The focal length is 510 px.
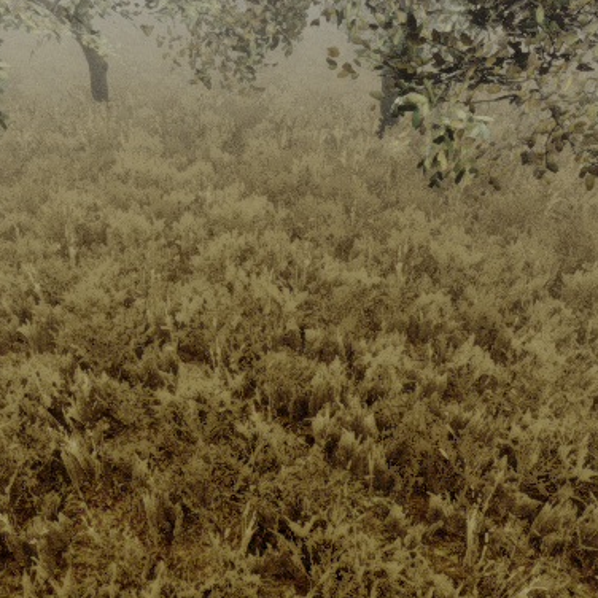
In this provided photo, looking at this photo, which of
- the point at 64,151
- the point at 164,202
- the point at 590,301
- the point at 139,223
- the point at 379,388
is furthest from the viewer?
the point at 64,151

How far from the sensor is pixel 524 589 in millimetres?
2695

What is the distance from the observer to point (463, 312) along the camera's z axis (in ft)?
16.6

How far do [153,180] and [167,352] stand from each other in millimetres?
4630

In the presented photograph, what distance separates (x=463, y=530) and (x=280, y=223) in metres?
4.38

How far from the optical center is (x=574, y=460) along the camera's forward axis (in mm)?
3572

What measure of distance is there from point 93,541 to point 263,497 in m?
1.15

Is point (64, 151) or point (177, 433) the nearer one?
point (177, 433)

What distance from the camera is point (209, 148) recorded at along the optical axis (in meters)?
9.23

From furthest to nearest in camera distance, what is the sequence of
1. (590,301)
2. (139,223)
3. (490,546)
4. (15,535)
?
(139,223)
(590,301)
(490,546)
(15,535)

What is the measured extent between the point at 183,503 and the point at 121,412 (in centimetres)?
103

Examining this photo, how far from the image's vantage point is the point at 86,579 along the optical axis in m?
2.66

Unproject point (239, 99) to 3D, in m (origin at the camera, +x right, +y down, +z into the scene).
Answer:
(-1.39, -4.35, 11.68)

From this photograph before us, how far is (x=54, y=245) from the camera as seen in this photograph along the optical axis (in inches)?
217

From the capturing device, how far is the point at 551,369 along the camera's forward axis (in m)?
3.86

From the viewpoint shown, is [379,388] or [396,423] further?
[379,388]

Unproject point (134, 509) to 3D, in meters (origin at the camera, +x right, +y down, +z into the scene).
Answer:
(-1.11, 1.42, 3.20)

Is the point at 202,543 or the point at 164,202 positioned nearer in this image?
the point at 202,543

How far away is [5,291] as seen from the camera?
5011 millimetres

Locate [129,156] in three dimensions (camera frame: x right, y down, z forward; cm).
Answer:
(-261, -214, 778)

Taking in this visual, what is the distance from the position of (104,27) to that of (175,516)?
1189 inches

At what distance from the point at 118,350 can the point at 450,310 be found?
3208 mm

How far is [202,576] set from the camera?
2.90m
